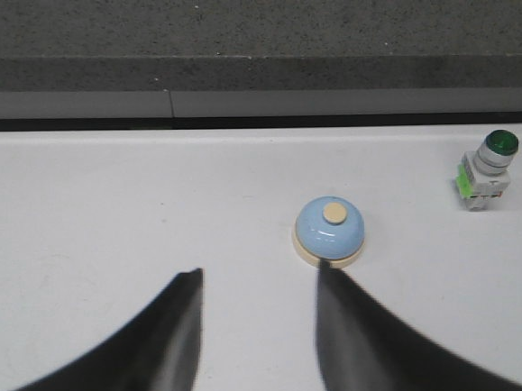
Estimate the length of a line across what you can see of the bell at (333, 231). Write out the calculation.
Actual size ≈ 6.1 cm
Edges: (293, 227), (364, 235)
Size in the image = √((364 - 293)² + (235 - 227)²) = 71 px
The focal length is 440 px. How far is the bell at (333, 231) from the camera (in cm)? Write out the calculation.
Distance from the camera = focal length × actual size / size in the image = 440 × 6.1 / 71 = 37.8 cm
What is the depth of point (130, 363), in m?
0.072
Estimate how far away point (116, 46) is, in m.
0.404
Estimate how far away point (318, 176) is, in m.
0.445
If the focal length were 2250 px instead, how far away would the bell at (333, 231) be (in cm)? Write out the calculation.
Distance from the camera = focal length × actual size / size in the image = 2250 × 6.1 / 71 = 193.3 cm
